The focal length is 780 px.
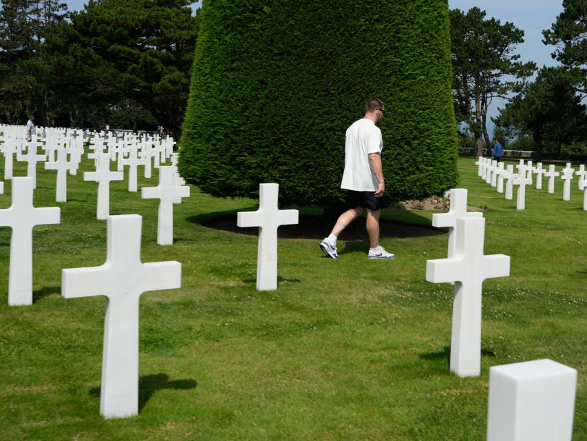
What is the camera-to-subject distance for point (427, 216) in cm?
1396

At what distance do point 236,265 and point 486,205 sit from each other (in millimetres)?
10266

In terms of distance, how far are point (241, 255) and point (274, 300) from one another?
242cm

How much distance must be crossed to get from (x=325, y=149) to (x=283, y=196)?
2.71ft

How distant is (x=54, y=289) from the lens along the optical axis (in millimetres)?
6748

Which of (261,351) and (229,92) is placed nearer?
(261,351)

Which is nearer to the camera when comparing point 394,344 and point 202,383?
point 202,383

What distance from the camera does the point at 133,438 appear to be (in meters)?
3.63

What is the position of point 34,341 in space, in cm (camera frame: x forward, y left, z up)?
(521, 172, -80)

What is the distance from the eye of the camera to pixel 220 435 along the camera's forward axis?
369 centimetres

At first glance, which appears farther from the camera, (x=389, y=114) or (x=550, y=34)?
(x=550, y=34)

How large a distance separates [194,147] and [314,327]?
17.4 feet

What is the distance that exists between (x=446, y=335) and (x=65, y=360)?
2.64 m

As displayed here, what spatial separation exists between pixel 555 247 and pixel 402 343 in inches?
235

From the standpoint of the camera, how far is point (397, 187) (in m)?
10.1

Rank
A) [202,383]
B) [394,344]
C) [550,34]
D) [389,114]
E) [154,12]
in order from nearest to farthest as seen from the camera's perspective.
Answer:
[202,383] → [394,344] → [389,114] → [154,12] → [550,34]

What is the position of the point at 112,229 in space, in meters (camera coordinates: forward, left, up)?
(3.74, 0.87, -0.04)

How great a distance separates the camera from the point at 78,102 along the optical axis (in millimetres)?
40574

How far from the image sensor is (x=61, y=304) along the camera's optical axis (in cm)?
623

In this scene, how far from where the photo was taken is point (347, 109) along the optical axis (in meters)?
9.97

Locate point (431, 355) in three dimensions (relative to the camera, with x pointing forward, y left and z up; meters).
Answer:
(5.05, -0.90, -0.88)

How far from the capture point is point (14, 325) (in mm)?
5590

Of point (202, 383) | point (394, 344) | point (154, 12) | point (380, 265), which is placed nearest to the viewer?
point (202, 383)
